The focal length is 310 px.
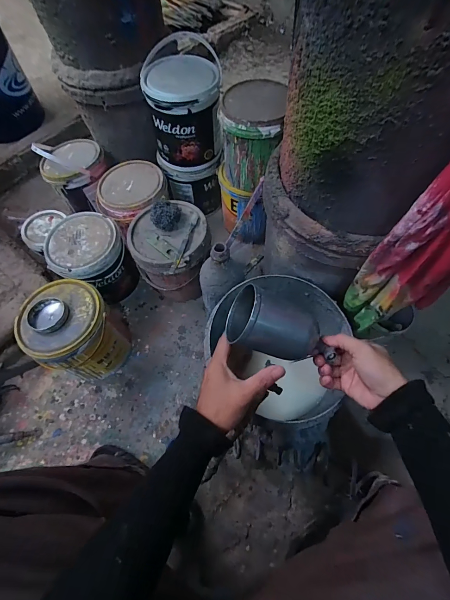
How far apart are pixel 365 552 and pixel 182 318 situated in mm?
618

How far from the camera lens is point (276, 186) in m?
0.519

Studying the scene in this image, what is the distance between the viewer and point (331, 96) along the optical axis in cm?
32.6

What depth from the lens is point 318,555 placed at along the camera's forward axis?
1.180 ft

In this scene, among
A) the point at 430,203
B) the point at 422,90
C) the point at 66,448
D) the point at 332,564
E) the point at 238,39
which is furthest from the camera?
the point at 238,39

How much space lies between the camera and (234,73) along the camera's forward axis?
55.83 inches

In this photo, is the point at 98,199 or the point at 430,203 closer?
the point at 430,203

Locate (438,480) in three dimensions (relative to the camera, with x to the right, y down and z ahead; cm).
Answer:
(20.5, 17.4, 29.4)

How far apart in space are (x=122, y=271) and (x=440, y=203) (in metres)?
0.687

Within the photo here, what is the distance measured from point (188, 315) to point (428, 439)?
62.7cm

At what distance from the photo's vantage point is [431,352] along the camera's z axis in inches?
29.86

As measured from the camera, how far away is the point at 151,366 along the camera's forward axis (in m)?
0.789

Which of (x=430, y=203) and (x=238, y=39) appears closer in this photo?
(x=430, y=203)

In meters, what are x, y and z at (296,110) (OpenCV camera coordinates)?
(0.091, -0.243, 0.391)

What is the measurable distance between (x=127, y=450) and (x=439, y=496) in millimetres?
612

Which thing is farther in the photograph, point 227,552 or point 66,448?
point 66,448

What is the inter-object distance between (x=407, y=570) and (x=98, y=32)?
3.411ft

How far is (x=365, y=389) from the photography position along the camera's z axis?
38.0cm

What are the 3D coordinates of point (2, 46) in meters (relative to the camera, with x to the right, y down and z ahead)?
(-0.754, -0.857, 1.035)

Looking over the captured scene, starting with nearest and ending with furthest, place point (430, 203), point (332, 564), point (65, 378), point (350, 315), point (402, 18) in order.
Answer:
point (402, 18)
point (430, 203)
point (332, 564)
point (350, 315)
point (65, 378)

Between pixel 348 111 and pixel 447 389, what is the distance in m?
0.711

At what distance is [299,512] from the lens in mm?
645

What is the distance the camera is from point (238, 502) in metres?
0.661
